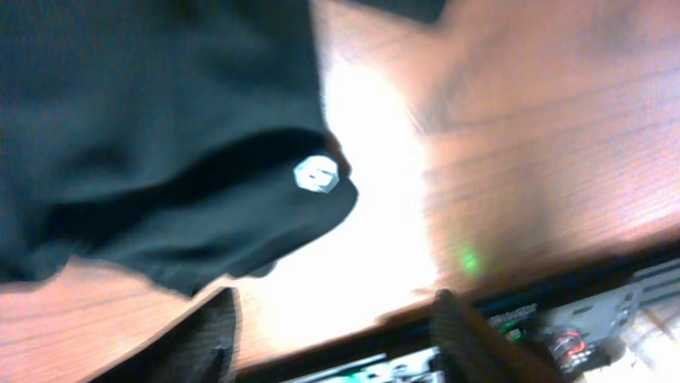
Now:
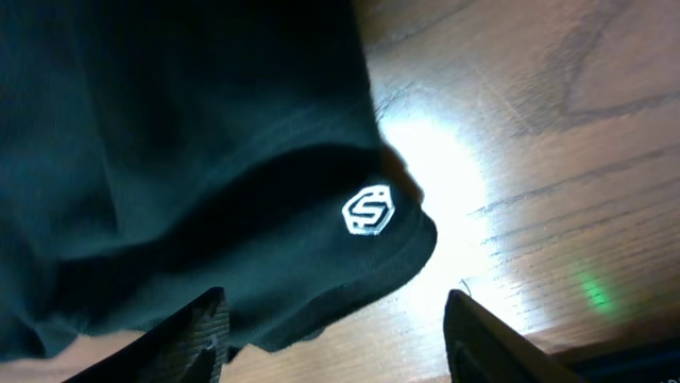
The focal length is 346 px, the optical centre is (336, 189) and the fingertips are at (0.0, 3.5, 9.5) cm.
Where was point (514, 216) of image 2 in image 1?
[412, 189]
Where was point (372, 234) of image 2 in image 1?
[322, 192]
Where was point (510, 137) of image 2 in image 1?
[410, 134]
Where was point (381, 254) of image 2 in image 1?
[324, 207]
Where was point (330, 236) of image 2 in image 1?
[289, 189]
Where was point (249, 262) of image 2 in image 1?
[230, 203]
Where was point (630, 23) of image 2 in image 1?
[478, 72]
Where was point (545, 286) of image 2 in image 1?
[432, 245]
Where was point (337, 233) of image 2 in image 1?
[293, 187]
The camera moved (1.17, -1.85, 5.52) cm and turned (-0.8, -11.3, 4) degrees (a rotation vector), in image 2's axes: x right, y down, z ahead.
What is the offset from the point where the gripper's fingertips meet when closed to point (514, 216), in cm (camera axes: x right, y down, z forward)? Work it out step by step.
Same point in image 1: (412, 189)
Lens distortion: small
Corrected for the turn = (412, 189) rotated by (0.8, 11.3, -4) degrees = (487, 176)
Disparity in y = 176 − 216 = -40 px
Pixels from centre = 176 − 189 = -13 px
Depth = (focal length × move down − pixels from centre × move ahead) / disparity = (346 × (-1.85) − (-13) × 5.52) / (-40) = (-640.1 − (-71.76)) / (-40) = -568.34 / (-40) = 14.2 cm
Right of the camera = (x − centre x) × depth / focal length = (514 − 336) × 14.2 / 346 = 7.3 cm
Down from the camera = (y − centre y) × depth / focal length = (216 − 189) × 14.2 / 346 = 1.1 cm
Offset = (right, down, depth) − fingertips = (7.3, 1.1, 14.2) − (0.0, 3.5, 9.5) = (7.3, -2.4, 4.7) cm
Between the fingers? no
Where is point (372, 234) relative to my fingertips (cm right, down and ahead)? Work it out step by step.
Same point in image 1: (322, 192)
Lens distortion: small
Corrected for the turn = (322, 192) rotated by (0.8, 11.3, -4) degrees = (391, 186)
Disparity in y = 186 − 234 = -48 px
Pixels from centre = 186 − 189 = -3 px
Depth = (focal length × move down − pixels from centre × move ahead) / disparity = (346 × (-1.85) − (-3) × 5.52) / (-48) = (-640.1 − (-16.56)) / (-48) = -623.54 / (-48) = 13.0 cm
Right of the camera = (x − centre x) × depth / focal length = (372 − 336) × 13.0 / 346 = 1.4 cm
Down from the camera = (y − centre y) × depth / focal length = (234 − 189) × 13.0 / 346 = 1.7 cm
Offset = (right, down, depth) − fingertips = (1.4, 1.7, 13.0) − (0.0, 3.5, 9.5) = (1.4, -1.8, 3.5) cm
Between the fingers? no
